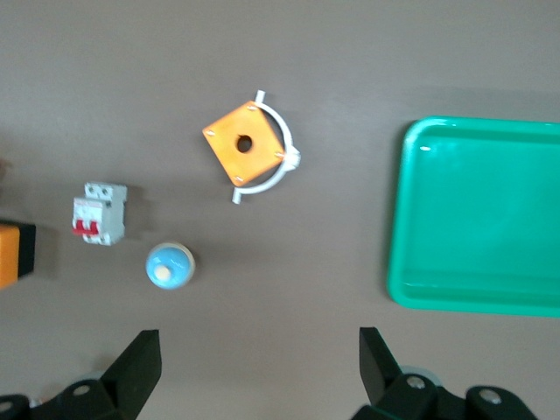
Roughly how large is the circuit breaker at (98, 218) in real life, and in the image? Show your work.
Real size ≈ 7.8 cm
Edge pixels: (97, 244), (101, 184)
Size in the image = √((101 − 97)² + (244 − 184)²) = 60 px
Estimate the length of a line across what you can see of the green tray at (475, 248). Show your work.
Real size ≈ 26.1 cm
Edge pixels: (472, 310), (484, 119)
Size in the image = √((484 − 472)² + (310 − 119)²) = 191 px
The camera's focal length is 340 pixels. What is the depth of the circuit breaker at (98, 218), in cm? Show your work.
Depth = focal length × real size / size in the image = 340 × 7.8 / 60 = 44.2 cm
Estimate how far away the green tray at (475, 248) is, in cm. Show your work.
Depth = focal length × real size / size in the image = 340 × 26.1 / 191 = 46.5 cm
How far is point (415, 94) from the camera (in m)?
0.45
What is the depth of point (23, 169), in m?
0.47
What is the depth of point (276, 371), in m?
0.52
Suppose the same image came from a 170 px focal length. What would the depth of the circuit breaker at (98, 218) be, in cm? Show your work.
Depth = focal length × real size / size in the image = 170 × 7.8 / 60 = 22.1 cm
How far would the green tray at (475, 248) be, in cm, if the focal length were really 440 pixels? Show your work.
Depth = focal length × real size / size in the image = 440 × 26.1 / 191 = 60.1 cm
